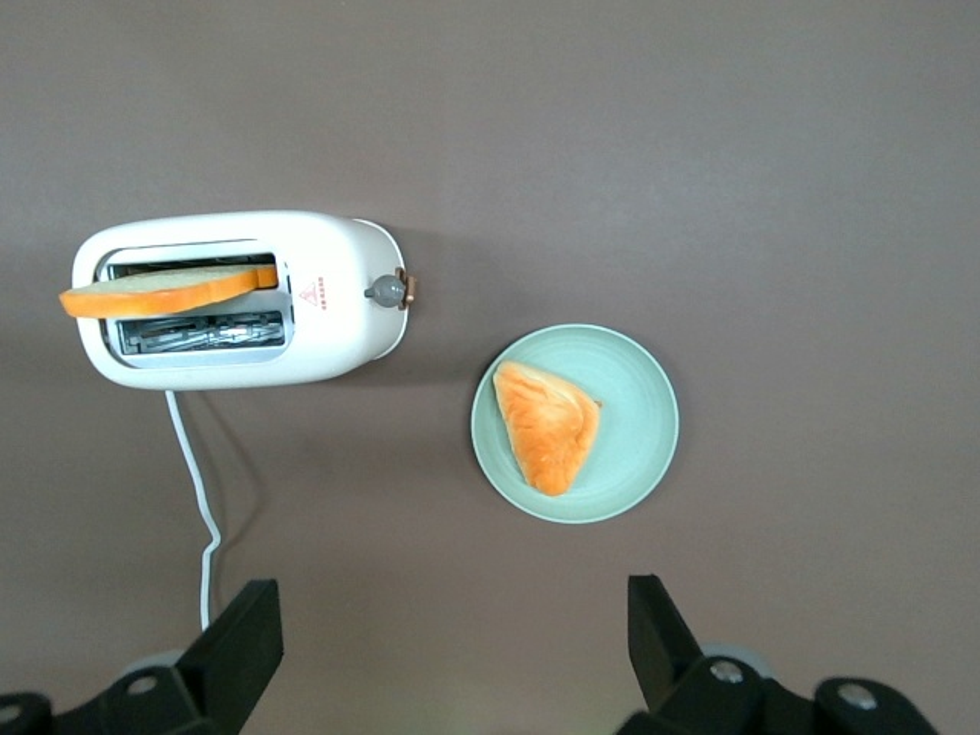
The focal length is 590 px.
How much approach distance remains between the fingertips and the grey button at <389, 288>? -> About 11.7 inches.
vertical offset, wrist-cam image, gripper line to the grey button at <389, 288> -> Up by 3.0 inches.
Test item: indicate whether the grey button at <389, 288> is located left or right of the gripper. -> Left.
